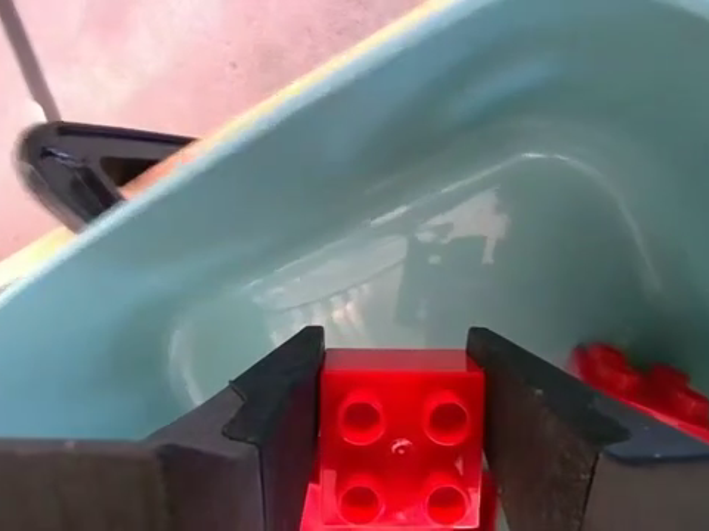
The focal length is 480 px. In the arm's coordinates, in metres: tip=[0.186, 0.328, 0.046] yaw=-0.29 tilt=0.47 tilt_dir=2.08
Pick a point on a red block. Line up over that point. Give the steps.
Red block: at (401, 441)
Where the gripper would land: (395, 353)
Error right in the image ~ 0.006 m
Error up in the image ~ -0.013 m
Image right, in the arm's axes = (cos(yaw), sin(yaw)) = (cos(-0.29), sin(-0.29)) = (0.958, -0.286)
Image up, in the arm's axes = (-sin(yaw), cos(yaw)) = (0.286, 0.958)
Move = error right * image right + error up * image up = 0.006 * (0.958, -0.286) + (-0.013) * (0.286, 0.958) = (0.002, -0.014) m
Target = tip + move = (0.186, 0.328) + (0.002, -0.014) = (0.188, 0.314) m
Distance to move = sqrt(0.002**2 + (-0.014)**2) = 0.014 m
Lined up before moving (within 0.02 m)? 0.014 < 0.02, so yes
